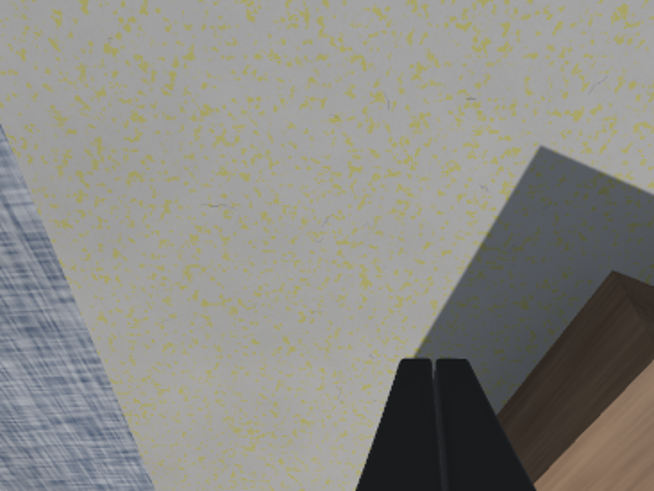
How far is the block from my fingertips? Report lengths in centimeters.
About 9.0cm.
